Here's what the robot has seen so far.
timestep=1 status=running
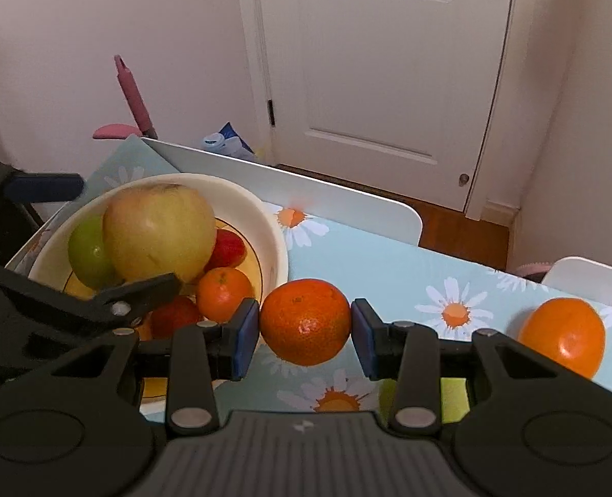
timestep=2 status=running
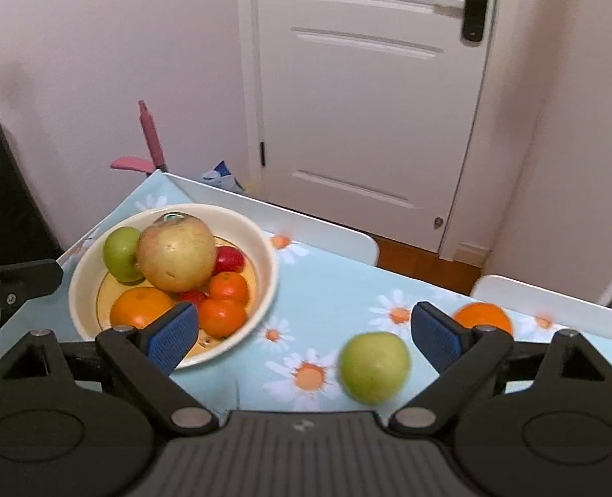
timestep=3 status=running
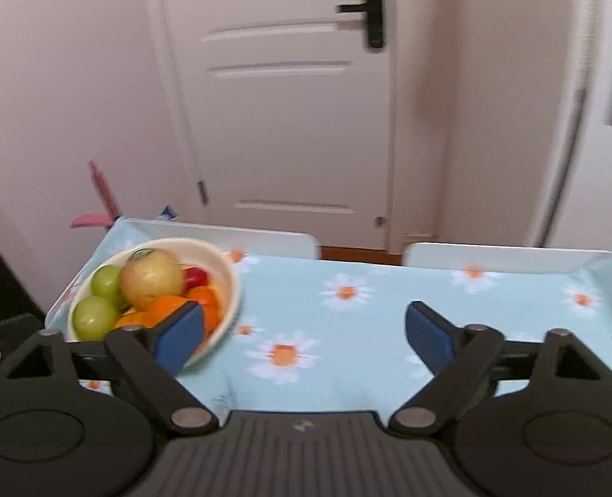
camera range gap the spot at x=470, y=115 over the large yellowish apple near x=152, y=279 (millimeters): 502
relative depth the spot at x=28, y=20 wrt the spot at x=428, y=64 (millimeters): -436
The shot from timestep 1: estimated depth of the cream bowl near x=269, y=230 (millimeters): 260
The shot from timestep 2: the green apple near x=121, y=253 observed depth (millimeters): 326
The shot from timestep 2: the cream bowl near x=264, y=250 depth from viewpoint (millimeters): 361
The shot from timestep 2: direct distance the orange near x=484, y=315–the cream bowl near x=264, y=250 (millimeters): 206
